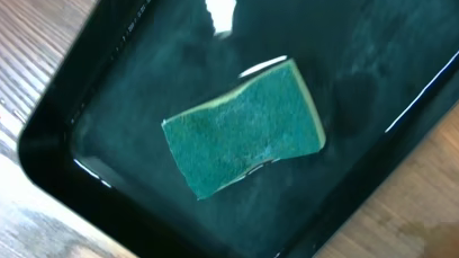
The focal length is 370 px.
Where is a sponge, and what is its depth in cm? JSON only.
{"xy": [255, 126], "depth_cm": 22.0}
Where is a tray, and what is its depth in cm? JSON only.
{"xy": [394, 35], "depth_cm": 22.7}
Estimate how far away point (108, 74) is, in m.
0.24
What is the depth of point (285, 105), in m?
0.21
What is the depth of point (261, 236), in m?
0.27
